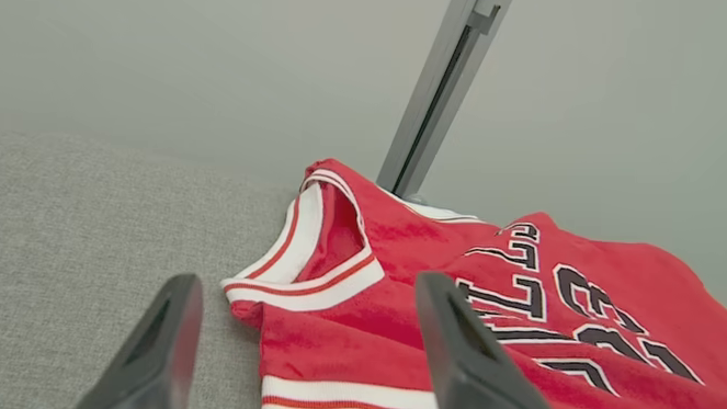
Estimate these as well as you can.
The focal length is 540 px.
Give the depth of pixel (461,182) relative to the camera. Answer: Approximately 31.0 in.
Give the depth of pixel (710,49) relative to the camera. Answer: Approximately 29.4 in.
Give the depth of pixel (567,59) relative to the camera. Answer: Approximately 28.5 in.
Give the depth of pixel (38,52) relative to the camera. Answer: Approximately 24.0 in.
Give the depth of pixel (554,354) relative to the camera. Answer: Approximately 11.2 in.
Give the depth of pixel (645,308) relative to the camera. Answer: Approximately 15.3 in.
